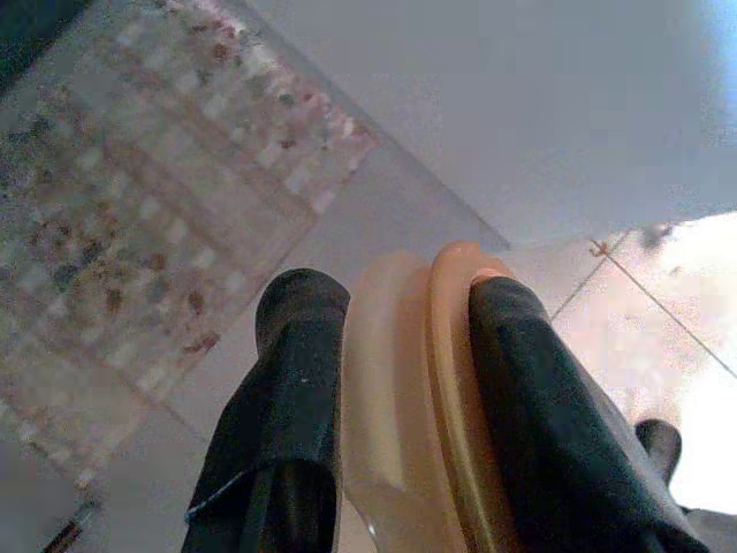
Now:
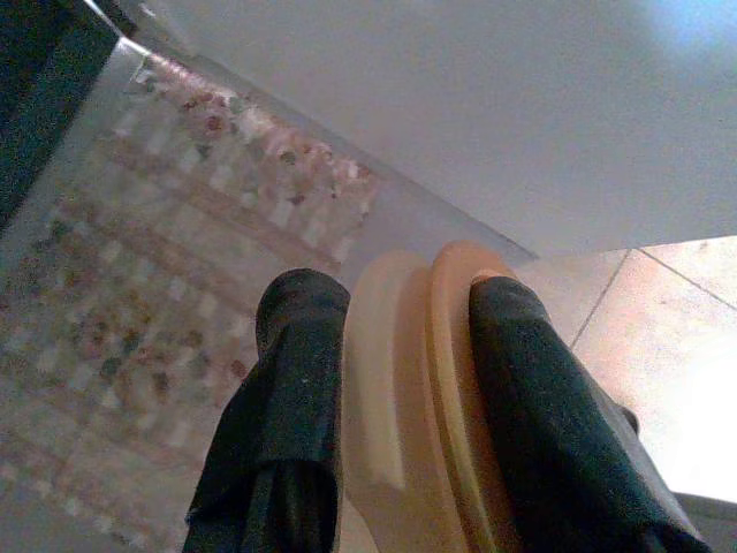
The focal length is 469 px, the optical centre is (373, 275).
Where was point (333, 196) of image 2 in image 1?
[324, 148]
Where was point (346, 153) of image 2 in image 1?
[345, 109]
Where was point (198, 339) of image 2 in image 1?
[161, 263]
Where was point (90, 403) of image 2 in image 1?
[37, 307]
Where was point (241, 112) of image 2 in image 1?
[248, 46]
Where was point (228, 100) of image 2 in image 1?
[238, 32]
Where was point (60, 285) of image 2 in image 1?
[30, 181]
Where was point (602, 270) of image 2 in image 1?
[572, 273]
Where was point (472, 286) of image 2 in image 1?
on the gripper
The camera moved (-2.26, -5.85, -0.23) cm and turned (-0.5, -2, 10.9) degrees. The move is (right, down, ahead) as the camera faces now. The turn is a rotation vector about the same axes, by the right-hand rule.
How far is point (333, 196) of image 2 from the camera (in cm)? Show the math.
Same point in image 1: (324, 148)
Lens distortion: small
Corrected for the turn = (324, 148) rotated by (0.5, 2, -10.9) degrees = (317, 154)
Disparity in y = 154 - 196 = -42 px
Pixels from centre = 154 - 275 = -121 px
Depth = (focal length * move down - pixels from centre * move ahead) / disparity = (469 * (-5.85) - (-121) * (-0.23)) / (-42) = (-2743.65 - 27.83) / (-42) = -2771.48 / (-42) = 66.0 cm
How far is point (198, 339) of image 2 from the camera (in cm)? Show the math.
Same point in image 1: (161, 263)
Lens distortion: small
Corrected for the turn = (161, 263) rotated by (0.5, 2, -10.9) degrees = (181, 297)
Disparity in y = 297 - 339 = -42 px
Pixels from centre = 297 - 275 = 22 px
Depth = (focal length * move down - pixels from centre * move ahead) / disparity = (469 * (-5.85) - 22 * (-0.23)) / (-42) = (-2743.65 - (-5.06)) / (-42) = -2738.59 / (-42) = 65.2 cm
